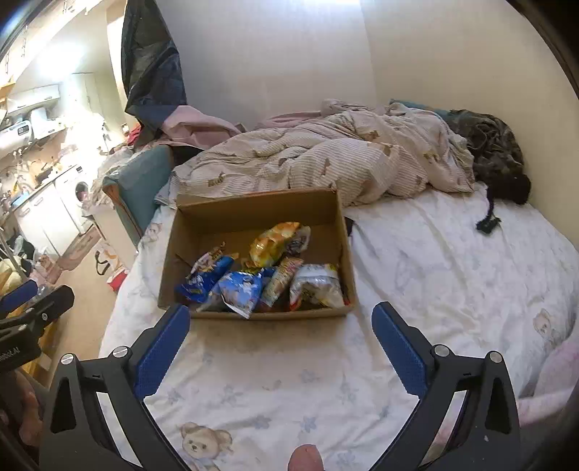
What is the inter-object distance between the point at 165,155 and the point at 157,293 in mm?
697

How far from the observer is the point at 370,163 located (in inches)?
19.03

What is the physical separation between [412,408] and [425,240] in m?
0.34

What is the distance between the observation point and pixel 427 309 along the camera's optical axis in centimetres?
28.4

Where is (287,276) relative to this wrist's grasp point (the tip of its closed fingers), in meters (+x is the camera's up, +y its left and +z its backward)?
(-0.014, -0.009, -0.185)

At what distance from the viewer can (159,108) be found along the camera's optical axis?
0.82 m

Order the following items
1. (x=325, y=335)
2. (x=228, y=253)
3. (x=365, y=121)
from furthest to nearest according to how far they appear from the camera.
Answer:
(x=365, y=121) > (x=228, y=253) > (x=325, y=335)

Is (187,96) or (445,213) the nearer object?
(445,213)

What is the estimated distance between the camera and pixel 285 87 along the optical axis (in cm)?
140.1

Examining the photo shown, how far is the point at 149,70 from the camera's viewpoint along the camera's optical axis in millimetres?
737

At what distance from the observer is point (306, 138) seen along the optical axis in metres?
0.68

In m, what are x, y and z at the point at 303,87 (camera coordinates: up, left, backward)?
(1.174, -0.176, -1.405)

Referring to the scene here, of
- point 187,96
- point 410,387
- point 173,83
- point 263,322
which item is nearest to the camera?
point 410,387

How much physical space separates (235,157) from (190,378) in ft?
2.36

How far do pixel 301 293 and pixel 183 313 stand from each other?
0.23 meters

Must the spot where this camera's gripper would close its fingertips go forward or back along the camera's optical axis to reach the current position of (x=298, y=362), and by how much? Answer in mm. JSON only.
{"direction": "forward", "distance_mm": 150}

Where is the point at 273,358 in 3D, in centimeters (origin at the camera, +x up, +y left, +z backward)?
(-16.9, 1.1, -28.9)

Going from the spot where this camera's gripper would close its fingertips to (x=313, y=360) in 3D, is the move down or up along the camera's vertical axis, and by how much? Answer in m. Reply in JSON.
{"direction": "down", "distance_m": 0.130}

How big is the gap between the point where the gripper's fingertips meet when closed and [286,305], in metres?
0.20

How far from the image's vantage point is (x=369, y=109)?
43.93 inches

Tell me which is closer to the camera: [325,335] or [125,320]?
[325,335]

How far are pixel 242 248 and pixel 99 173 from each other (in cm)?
92.9

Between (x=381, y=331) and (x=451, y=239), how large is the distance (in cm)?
44.3

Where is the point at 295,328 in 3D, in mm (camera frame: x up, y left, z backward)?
(-133, -22, -325)

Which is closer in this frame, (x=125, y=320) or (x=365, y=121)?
(x=125, y=320)

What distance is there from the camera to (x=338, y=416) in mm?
205

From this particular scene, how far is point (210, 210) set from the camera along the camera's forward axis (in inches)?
14.81
